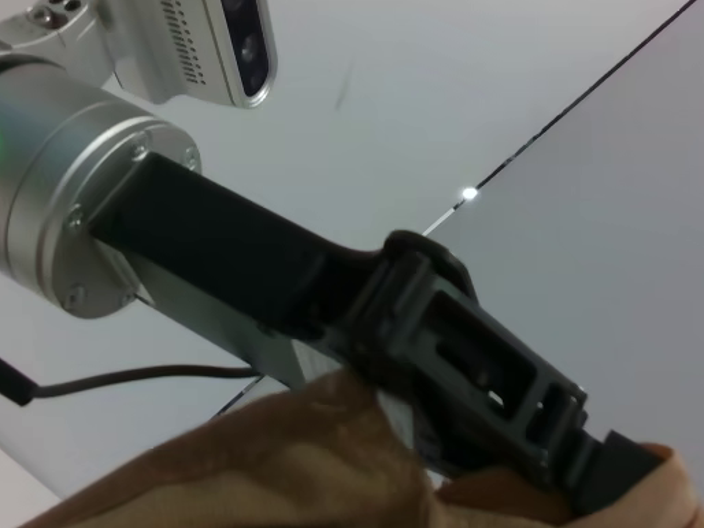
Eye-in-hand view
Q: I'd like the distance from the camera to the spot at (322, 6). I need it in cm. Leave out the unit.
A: 70.3
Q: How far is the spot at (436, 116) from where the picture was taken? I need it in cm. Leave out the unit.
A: 70.7
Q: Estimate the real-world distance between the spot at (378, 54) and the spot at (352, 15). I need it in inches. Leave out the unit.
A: 1.6
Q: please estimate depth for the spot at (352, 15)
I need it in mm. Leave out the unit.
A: 706
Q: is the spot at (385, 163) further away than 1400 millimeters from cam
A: No.
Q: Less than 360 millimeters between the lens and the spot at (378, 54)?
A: No.
